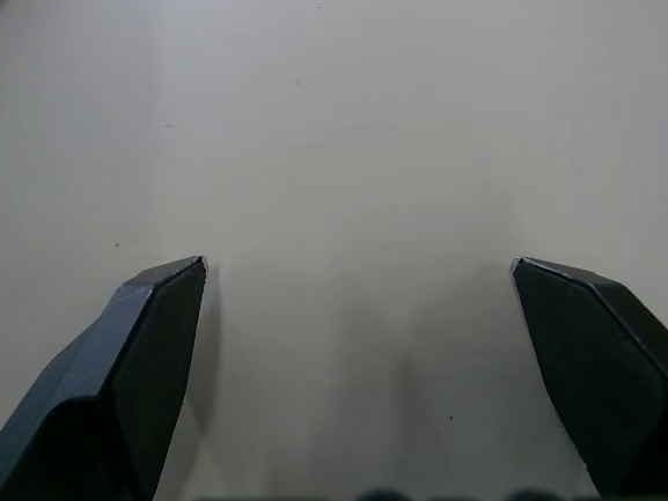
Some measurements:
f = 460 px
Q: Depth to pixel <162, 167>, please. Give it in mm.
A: It's 122 mm away.
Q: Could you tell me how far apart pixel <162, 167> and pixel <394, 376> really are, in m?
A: Straight line: 0.081 m.
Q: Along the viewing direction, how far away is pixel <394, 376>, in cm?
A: About 9.8 cm from the camera.
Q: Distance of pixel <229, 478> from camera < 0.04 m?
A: Nope
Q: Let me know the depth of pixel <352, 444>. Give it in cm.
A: The camera is 9.2 cm from pixel <352, 444>.
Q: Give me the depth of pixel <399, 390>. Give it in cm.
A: Around 9.7 cm.
